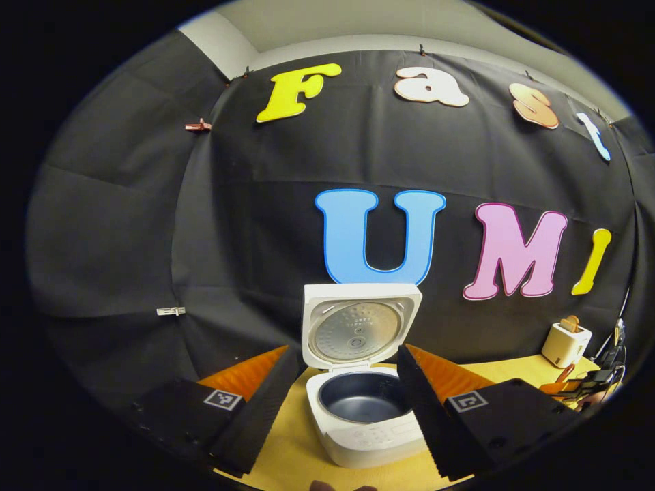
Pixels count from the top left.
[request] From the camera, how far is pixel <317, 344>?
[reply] 16.1 inches
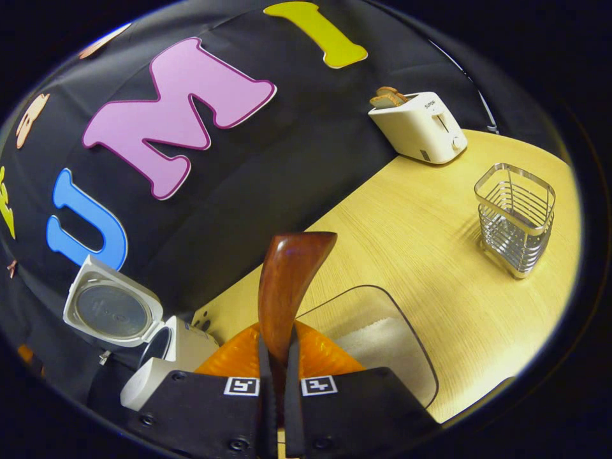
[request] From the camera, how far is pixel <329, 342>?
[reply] 4.1 inches
